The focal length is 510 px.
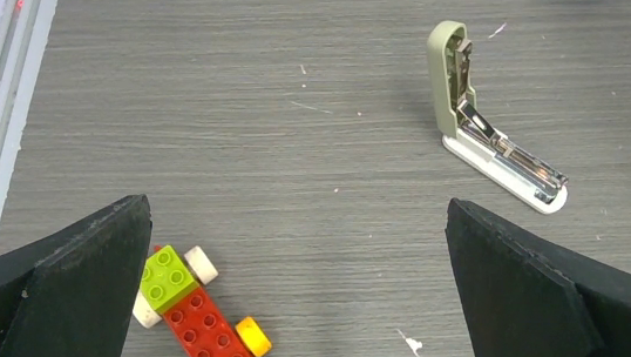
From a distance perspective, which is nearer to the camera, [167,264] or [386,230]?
[167,264]

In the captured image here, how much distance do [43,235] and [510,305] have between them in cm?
38.5

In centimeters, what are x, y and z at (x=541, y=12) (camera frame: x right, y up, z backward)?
(21.3, 15.7, -47.1)

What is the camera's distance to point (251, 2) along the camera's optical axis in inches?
18.81

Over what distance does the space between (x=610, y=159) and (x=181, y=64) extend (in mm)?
376

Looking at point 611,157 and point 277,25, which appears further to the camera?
point 277,25

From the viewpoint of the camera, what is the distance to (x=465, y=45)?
334mm

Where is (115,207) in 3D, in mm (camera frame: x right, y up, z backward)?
(-52, -7, -131)

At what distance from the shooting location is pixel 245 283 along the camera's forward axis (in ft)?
1.250

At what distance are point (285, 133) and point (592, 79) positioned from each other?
27.5 cm

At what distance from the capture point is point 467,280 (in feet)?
0.438

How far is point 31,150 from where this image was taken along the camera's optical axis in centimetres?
42.3

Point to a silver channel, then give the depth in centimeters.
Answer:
(20, 74), 46.3 centimeters

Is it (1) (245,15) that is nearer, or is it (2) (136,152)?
(2) (136,152)

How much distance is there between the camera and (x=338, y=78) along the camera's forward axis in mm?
446

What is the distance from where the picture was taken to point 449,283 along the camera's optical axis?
1.245 ft

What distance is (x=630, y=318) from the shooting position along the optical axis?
69mm

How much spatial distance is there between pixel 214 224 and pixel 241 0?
0.732 ft
